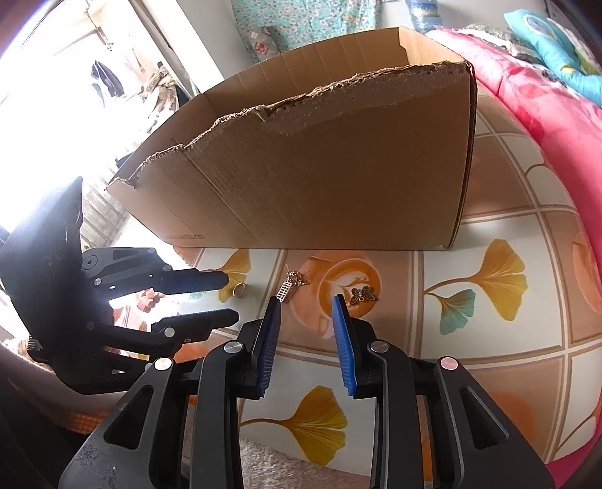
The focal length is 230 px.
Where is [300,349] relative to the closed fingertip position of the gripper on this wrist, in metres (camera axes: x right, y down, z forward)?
(-0.006, 0.025, 0.001)

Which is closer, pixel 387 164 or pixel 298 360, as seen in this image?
pixel 387 164

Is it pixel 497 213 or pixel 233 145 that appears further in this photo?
pixel 497 213

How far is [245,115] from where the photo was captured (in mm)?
81

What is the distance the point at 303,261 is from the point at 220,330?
0.267 feet

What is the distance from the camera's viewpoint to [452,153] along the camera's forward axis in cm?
7.3

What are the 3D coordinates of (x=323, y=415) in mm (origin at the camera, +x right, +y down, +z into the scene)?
(8, 92, 103)

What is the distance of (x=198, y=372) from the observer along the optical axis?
0.067 meters

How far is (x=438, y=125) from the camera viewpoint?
0.215ft

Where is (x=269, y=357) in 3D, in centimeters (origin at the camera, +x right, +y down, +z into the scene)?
(-1.5, 4.4, 8.4)

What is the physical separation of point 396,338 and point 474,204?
0.354ft

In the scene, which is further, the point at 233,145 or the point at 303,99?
the point at 233,145

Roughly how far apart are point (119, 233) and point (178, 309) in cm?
231.0

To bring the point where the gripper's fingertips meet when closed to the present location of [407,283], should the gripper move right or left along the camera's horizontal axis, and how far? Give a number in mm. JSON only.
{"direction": "right", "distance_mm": 59}

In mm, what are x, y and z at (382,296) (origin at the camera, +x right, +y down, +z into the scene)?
(44, 29, 132)

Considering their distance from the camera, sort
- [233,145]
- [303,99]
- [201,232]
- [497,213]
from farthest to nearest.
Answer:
[201,232] > [497,213] > [233,145] > [303,99]

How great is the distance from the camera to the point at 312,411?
0.348ft

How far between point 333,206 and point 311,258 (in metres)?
0.055

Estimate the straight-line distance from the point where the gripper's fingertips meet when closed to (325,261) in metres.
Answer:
0.042

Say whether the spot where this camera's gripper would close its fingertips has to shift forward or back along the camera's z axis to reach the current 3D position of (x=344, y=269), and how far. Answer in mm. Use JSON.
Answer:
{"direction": "forward", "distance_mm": 22}

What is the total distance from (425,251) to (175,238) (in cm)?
23.5

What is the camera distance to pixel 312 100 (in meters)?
0.071

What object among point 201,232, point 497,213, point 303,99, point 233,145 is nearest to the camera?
point 303,99

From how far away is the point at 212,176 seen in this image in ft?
0.393

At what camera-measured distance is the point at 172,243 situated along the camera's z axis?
23.5 cm

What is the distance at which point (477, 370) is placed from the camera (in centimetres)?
8.4

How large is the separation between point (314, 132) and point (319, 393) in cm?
13.0
